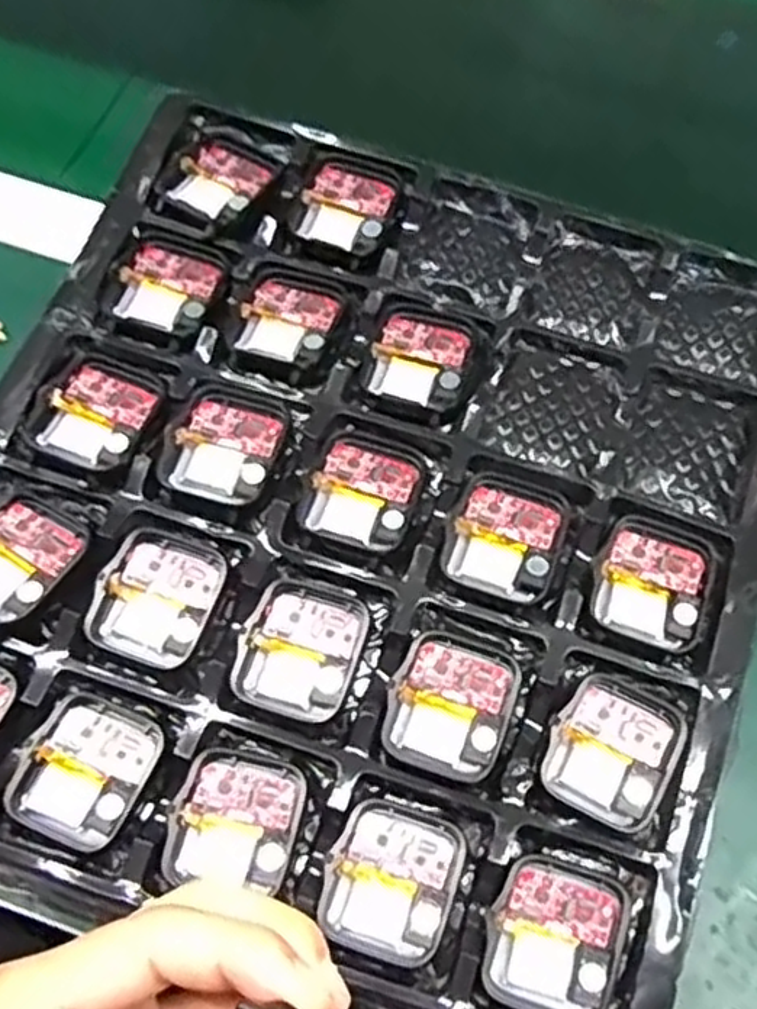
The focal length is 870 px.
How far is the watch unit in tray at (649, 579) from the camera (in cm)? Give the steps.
Edges: (597, 568), (704, 605)
Physical size ≈ 3.7 cm
Size in pixels = √((704 − 597)² + (605 − 568)²) = 113 px
Distance = focal length × physical size ÷ size in pixels = 870 × 3.7 ÷ 113 = 28.5 cm
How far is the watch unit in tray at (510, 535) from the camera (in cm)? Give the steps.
Edges: (450, 524), (555, 560)
Physical size ≈ 3.7 cm
Size in pixels = √((555 − 450)² + (560 − 524)²) = 111 px
Distance = focal length × physical size ÷ size in pixels = 870 × 3.7 ÷ 111 = 29.0 cm
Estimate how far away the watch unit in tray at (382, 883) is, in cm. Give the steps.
Edges: (412, 811), (364, 956)
Physical size ≈ 4.5 cm
Size in pixels = √((412 − 364)² + (956 − 811)²) = 153 px
Distance = focal length × physical size ÷ size in pixels = 870 × 4.5 ÷ 153 = 25.6 cm
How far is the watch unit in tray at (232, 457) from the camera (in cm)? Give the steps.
Edges: (171, 435), (273, 467)
Physical size ≈ 3.7 cm
Size in pixels = √((273 − 171)² + (467 − 435)²) = 107 px
Distance = focal length × physical size ÷ size in pixels = 870 × 3.7 ÷ 107 = 30.1 cm
